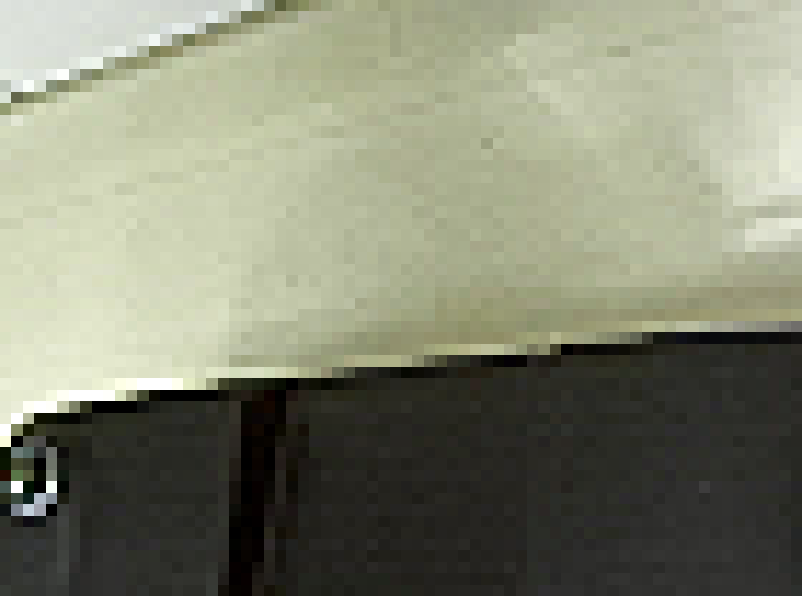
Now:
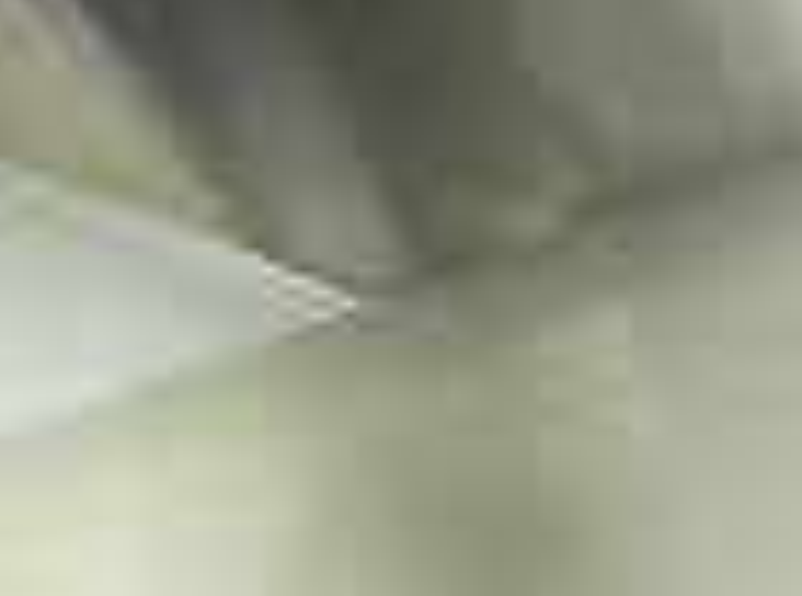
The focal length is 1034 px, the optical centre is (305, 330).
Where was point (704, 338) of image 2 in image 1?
[704, 4]
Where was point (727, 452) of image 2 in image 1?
[712, 103]
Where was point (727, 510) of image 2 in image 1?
[705, 152]
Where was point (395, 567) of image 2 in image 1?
[385, 218]
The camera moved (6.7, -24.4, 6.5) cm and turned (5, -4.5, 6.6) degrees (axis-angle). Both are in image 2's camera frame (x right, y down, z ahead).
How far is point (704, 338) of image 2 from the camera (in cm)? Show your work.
Match in image 1: (704, 4)
Lens distortion: small
Without the rotation = (704, 4) rotated by (-5, 4.5, -6.6) degrees = (753, 44)
Disparity in y = 44 - 338 = -294 px
Pixels from centre = 44 - 330 = -286 px
Depth = (focal length * move down - pixels from centre * move ahead) / disparity = (1034 * (-24.4) - (-286) * 6.5) / (-294) = (-25229.6 - (-1859)) / (-294) = -23370.6 / (-294) = 79.5 cm
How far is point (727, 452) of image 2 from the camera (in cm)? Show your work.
Match in image 1: (712, 103)
Lens distortion: small
Without the rotation = (712, 103) rotated by (-5, 4.5, -6.6) degrees = (776, 139)
Disparity in y = 139 - 452 = -313 px
Pixels from centre = 139 - 330 = -191 px
Depth = (focal length * move down - pixels from centre * move ahead) / disparity = (1034 * (-24.4) - (-191) * 6.5) / (-313) = (-25229.6 - (-1241.5)) / (-313) = -23988.1 / (-313) = 76.6 cm
